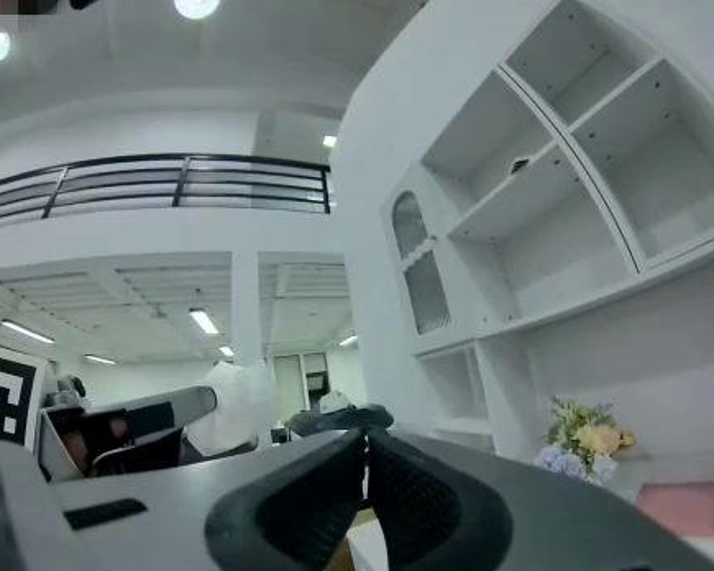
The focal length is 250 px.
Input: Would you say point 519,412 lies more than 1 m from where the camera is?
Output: No
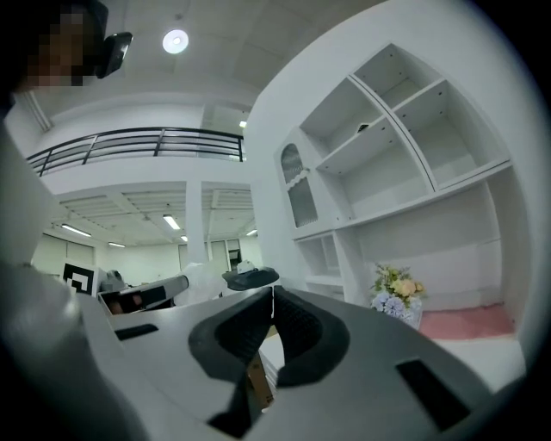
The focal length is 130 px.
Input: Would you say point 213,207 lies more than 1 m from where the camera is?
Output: Yes
